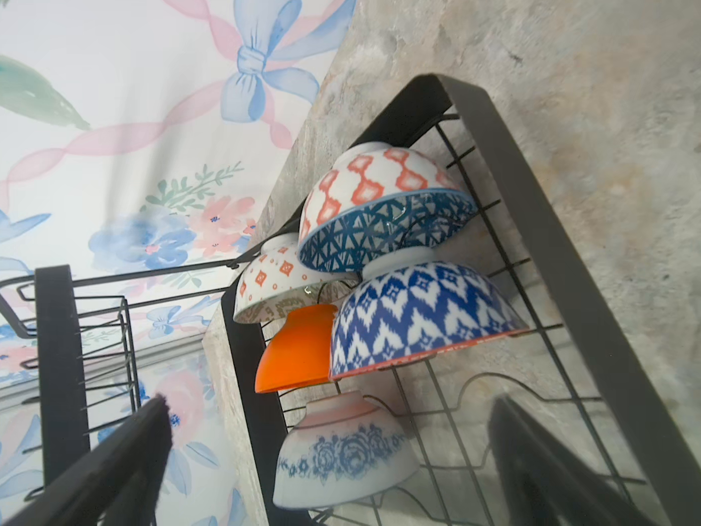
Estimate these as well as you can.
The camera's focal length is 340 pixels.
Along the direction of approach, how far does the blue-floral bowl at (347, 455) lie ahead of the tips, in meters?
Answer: I'd say 0.078 m.
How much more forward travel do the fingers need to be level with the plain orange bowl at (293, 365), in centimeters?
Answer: Still 12.1 cm.
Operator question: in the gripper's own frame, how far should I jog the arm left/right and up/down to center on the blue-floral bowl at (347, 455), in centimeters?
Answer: Aligning the claw with the blue-floral bowl at (347, 455) in the gripper's own frame takes 1.4 cm to the right and 14.9 cm down.
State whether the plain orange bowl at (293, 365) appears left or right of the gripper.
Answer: Left for the plain orange bowl at (293, 365).
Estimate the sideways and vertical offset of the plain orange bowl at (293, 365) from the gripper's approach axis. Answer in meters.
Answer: It's 0.025 m to the left and 0.115 m down.
